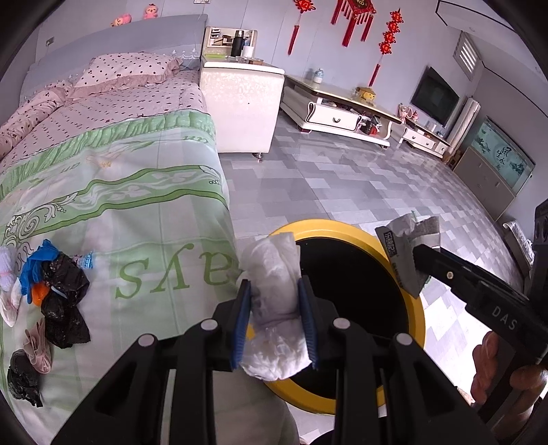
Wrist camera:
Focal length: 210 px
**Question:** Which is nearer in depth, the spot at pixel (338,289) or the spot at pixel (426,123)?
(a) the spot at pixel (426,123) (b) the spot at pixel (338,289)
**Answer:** (b)

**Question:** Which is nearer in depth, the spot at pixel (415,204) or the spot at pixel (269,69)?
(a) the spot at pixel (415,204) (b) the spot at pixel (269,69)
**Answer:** (b)

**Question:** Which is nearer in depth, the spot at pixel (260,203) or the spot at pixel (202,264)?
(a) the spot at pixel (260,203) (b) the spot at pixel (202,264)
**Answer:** (b)

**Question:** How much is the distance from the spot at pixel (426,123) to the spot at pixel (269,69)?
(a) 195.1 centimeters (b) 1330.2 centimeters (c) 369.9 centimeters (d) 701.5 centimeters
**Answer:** (c)

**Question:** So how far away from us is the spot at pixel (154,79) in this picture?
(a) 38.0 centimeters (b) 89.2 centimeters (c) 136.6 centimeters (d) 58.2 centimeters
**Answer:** (b)

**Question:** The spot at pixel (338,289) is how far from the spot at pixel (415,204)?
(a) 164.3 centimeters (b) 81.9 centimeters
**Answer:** (a)

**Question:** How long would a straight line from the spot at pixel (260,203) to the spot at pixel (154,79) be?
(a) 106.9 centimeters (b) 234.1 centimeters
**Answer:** (a)

